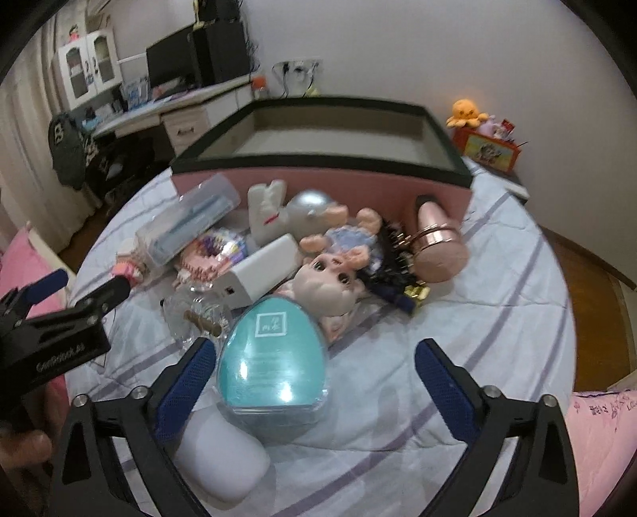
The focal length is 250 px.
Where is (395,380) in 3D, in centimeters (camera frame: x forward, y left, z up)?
(12.5, -4.7, -6.1)

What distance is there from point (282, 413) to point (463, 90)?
1427 millimetres

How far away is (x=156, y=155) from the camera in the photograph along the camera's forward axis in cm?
179.9

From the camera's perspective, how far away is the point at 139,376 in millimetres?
126

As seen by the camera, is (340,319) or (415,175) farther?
(415,175)

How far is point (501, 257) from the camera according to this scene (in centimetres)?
17.3

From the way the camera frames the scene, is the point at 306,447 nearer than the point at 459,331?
Yes

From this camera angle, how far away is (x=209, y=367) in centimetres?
9.8

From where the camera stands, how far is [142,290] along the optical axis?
0.17 m

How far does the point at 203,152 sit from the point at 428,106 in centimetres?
124.9

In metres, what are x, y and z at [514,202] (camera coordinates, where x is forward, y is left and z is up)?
(0.225, -0.255, 0.090)

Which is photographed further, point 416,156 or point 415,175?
point 416,156

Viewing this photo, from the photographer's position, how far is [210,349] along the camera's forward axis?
10.2 centimetres

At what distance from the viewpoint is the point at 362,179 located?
18.3 cm

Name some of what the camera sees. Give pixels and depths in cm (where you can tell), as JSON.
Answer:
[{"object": "black hairbrush", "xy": [392, 259], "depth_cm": 14.7}, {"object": "clear plastic case", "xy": [191, 223]}, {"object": "rose-gold hair dryer", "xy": [436, 247], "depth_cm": 14.6}, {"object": "clear glass bottle", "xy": [199, 314]}, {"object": "big-eyed doll", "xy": [331, 278], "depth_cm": 13.6}, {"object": "striped bedspread", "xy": [498, 286], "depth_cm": 15.5}]

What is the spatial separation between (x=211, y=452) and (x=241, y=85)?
1428mm

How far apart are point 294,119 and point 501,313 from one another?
1.285 feet

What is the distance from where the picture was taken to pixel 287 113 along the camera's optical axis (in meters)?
0.34
